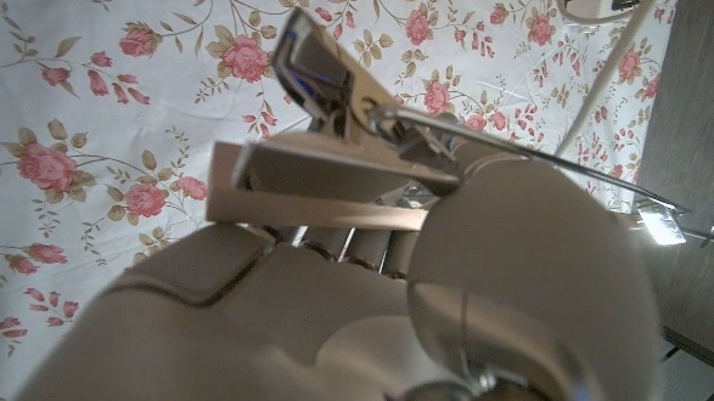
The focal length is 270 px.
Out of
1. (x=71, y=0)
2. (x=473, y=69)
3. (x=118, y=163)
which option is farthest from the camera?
(x=473, y=69)

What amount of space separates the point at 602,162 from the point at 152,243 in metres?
1.061

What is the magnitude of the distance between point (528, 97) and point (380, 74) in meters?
0.358

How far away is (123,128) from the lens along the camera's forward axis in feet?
1.260

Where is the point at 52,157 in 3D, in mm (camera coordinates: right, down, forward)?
(-391, -51, 370)

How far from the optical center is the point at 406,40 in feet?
1.517

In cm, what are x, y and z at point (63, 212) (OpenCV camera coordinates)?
(-40.0, 1.5, 39.2)

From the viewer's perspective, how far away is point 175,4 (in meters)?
0.360

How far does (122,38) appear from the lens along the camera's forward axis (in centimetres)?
35.6

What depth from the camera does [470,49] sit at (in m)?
0.506

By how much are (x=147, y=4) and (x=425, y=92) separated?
41.5 centimetres

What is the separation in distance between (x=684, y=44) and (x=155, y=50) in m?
2.056

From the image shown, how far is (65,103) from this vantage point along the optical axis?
0.358 m

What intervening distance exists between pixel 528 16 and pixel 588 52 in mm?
228

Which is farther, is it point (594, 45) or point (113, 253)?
point (594, 45)

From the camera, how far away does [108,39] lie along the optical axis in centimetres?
35.3

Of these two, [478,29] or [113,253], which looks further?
[478,29]

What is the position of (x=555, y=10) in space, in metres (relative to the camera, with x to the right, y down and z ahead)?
(0.424, -0.375, 0.561)

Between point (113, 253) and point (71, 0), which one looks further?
point (113, 253)

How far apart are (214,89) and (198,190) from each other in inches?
5.64

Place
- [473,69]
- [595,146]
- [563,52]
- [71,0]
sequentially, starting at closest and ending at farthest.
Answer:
[71,0] → [473,69] → [563,52] → [595,146]

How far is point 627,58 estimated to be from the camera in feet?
2.155

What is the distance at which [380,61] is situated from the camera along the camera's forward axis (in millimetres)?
459
